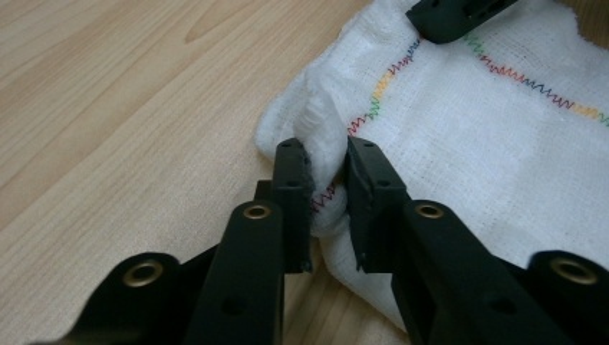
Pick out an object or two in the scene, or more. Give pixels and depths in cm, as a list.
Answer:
- cloth [460, 144]: 10.1 cm

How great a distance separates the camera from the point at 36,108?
4.69 inches

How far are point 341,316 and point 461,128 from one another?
73 mm

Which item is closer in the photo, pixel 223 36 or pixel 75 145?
pixel 75 145

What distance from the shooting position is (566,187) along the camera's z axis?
3.85 inches

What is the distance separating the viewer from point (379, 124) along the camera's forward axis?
0.342 feet

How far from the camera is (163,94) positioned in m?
0.125

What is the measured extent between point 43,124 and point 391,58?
133 mm

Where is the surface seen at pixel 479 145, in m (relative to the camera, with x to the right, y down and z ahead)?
(0.057, -0.009, 0.102)

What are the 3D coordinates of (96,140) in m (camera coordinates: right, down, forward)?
(-0.078, -0.012, 0.116)

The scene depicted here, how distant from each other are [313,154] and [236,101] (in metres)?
0.051

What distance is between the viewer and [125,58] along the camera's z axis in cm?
13.0

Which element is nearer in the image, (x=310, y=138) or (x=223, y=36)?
(x=310, y=138)

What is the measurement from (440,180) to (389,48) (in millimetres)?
55

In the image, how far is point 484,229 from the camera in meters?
0.092

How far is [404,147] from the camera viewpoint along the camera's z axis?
101 millimetres

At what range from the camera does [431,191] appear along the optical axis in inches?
3.77

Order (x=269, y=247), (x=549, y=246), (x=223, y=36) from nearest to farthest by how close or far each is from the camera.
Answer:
(x=269, y=247) → (x=549, y=246) → (x=223, y=36)
